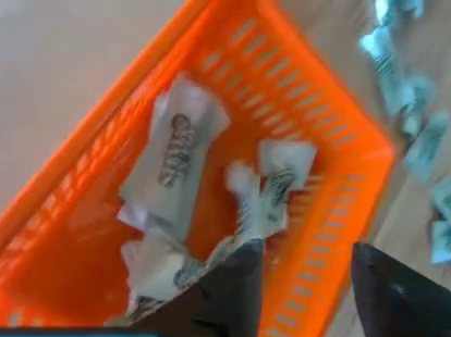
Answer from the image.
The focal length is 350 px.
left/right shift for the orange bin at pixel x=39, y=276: 101 millimetres to the left
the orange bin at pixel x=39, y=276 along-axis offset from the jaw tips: 17 millimetres
